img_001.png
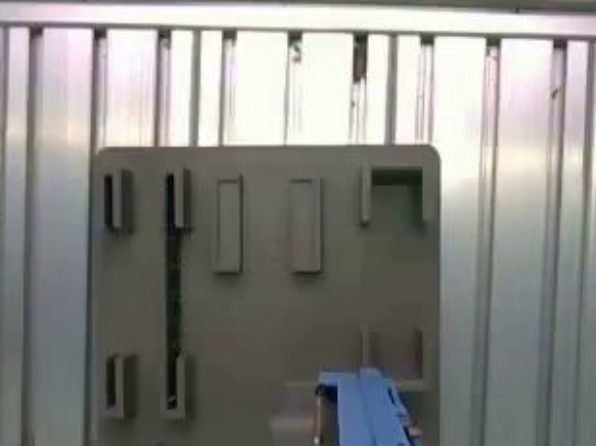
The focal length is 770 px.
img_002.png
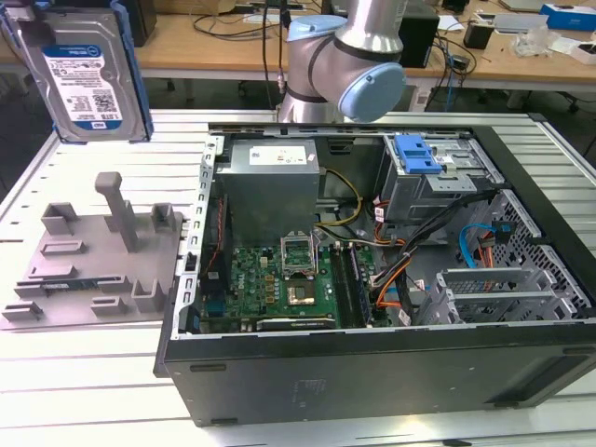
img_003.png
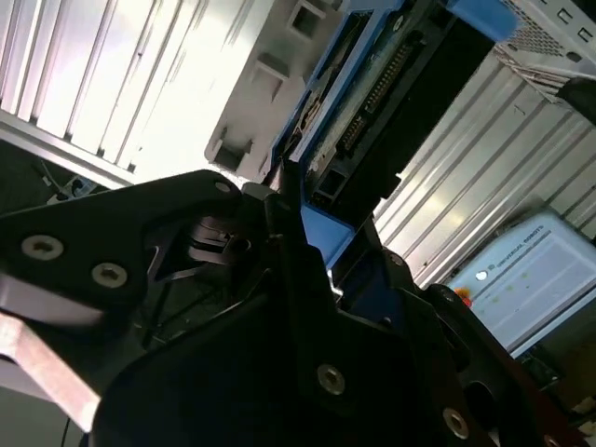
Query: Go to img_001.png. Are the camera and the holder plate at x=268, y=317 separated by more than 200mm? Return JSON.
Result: {"answer": true}
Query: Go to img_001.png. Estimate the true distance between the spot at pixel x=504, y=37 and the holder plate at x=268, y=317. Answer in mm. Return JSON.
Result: {"answer_mm": 219}
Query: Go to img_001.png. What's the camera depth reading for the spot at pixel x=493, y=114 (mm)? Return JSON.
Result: {"answer_mm": 466}
